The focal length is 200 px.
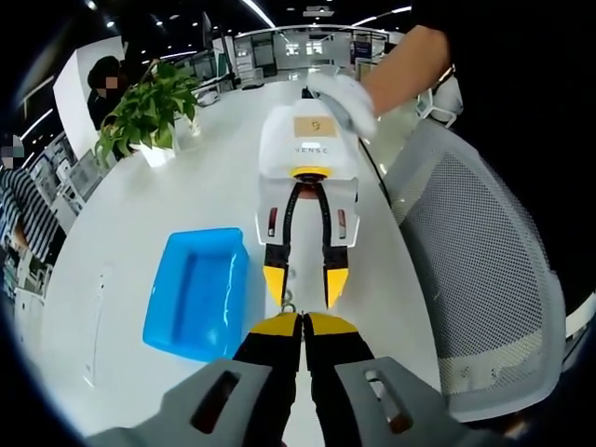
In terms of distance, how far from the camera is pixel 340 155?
109 millimetres

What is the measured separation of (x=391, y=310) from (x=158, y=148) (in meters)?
0.725

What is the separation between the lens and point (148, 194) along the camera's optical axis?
424mm

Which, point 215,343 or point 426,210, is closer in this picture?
point 215,343

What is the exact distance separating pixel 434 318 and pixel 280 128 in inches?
11.60

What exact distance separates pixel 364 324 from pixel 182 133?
3.159ft

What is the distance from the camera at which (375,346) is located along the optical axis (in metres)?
0.181

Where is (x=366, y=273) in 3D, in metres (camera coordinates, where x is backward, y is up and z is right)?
(-0.244, -0.065, 0.086)

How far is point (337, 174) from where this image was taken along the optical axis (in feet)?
0.431

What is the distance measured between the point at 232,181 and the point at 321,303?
12.41 inches

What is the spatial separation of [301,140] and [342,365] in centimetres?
11.2

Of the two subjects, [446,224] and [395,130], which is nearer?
[446,224]

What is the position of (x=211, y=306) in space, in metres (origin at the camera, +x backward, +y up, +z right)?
(-0.225, -0.109, -0.118)

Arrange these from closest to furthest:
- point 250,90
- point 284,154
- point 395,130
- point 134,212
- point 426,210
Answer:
point 284,154 → point 426,210 → point 134,212 → point 250,90 → point 395,130

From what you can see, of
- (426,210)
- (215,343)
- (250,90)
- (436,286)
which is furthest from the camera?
(250,90)

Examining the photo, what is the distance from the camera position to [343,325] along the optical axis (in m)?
0.085

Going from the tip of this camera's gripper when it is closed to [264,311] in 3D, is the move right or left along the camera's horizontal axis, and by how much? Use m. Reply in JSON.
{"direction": "left", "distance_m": 0.048}

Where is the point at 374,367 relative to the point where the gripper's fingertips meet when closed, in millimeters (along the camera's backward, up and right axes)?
(66, 10, 21)

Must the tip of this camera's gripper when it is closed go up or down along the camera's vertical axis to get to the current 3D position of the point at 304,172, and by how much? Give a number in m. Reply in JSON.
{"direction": "up", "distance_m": 0.090}

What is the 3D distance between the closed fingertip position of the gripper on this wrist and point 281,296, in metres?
0.076

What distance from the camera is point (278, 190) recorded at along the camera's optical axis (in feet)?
0.578

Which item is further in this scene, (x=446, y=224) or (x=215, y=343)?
(x=446, y=224)

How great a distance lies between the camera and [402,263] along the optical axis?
0.247 m

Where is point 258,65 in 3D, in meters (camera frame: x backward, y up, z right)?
(-3.918, 4.279, -1.149)

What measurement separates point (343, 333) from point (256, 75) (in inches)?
65.85

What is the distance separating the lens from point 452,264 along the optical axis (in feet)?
0.672

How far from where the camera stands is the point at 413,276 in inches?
9.09
